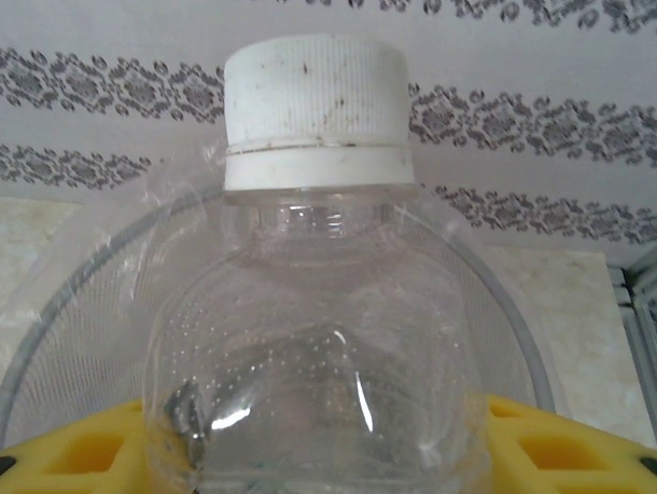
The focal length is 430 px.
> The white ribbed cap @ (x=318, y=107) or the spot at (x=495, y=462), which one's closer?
Looks like the spot at (x=495, y=462).
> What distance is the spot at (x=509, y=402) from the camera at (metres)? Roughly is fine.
Looks like 0.08 metres.
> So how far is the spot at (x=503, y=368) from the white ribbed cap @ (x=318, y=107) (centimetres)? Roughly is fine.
Close to 19 centimetres.
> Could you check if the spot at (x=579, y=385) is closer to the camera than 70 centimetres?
yes
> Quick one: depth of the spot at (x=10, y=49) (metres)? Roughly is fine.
Maybe 0.40 metres.
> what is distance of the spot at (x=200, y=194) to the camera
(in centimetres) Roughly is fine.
About 26 centimetres from the camera.
